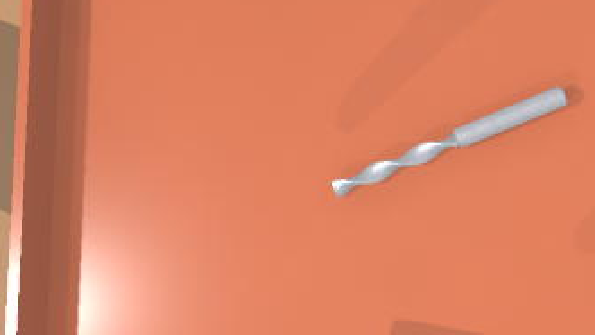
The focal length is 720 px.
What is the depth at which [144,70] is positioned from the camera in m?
0.199

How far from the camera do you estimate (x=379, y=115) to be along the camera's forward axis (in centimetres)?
17.6

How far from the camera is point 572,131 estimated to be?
161 mm

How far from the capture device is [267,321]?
0.180 metres

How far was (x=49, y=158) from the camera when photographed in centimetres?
20.4

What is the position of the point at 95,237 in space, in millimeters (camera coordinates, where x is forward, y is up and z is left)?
(199, -19, 56)

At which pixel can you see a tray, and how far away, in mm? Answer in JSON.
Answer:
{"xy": [509, 249], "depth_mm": 163}

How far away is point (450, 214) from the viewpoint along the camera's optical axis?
0.550 ft

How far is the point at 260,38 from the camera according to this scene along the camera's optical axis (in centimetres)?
18.8

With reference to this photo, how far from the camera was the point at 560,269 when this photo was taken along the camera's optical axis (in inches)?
6.24
